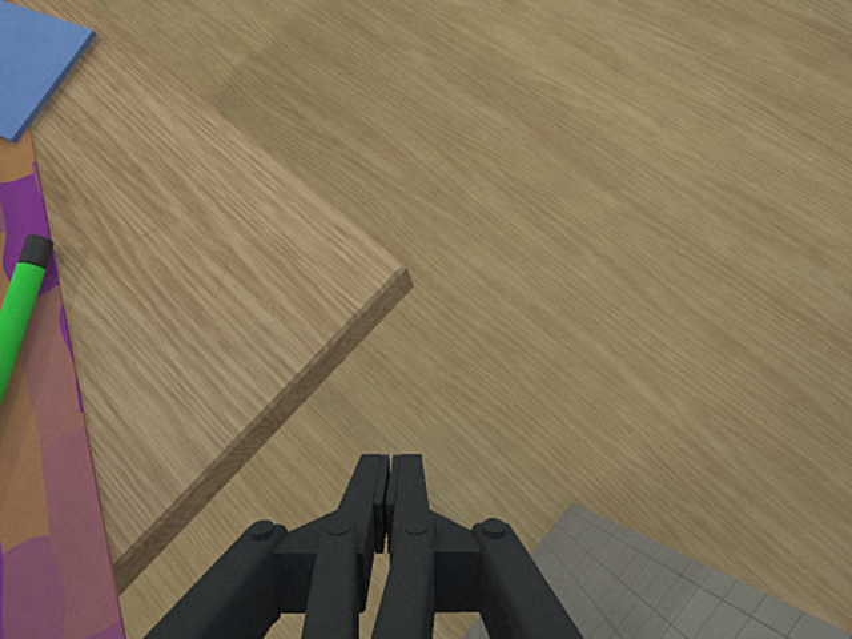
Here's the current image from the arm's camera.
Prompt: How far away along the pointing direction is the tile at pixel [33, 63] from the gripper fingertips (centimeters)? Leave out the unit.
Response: 17.5

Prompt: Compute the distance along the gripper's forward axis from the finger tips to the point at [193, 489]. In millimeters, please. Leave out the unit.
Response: 63

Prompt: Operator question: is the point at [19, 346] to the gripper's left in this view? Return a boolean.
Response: true

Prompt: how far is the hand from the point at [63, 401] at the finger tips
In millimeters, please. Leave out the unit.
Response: 174

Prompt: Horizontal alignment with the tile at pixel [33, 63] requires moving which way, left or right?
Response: left

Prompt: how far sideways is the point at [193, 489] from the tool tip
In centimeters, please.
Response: 8.8 left

